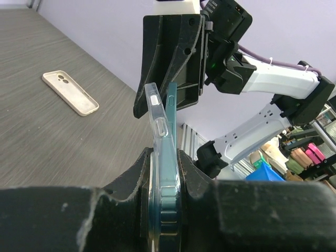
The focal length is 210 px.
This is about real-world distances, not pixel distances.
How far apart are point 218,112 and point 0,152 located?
734 mm

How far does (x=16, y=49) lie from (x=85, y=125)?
10.67 inches

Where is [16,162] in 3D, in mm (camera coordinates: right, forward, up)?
(-267, 357, -61)

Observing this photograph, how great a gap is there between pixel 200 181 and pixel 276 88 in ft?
1.304

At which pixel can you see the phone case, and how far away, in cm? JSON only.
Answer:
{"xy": [158, 118], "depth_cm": 13.1}

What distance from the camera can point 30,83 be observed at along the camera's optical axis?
491mm

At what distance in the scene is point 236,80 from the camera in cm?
34.5

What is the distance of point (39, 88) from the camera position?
49.8cm

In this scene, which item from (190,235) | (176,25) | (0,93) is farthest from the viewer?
(0,93)

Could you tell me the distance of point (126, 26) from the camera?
73.7 centimetres

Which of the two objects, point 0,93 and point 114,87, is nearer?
point 0,93

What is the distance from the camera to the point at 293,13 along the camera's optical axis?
657mm

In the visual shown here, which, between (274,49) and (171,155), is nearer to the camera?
(171,155)

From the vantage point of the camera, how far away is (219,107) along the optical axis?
2.829 feet

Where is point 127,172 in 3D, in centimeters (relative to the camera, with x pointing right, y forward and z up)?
(-1.9, 9.7, -2.1)

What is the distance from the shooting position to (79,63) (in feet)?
2.220

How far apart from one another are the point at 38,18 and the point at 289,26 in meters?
0.839

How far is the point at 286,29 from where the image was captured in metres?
0.681
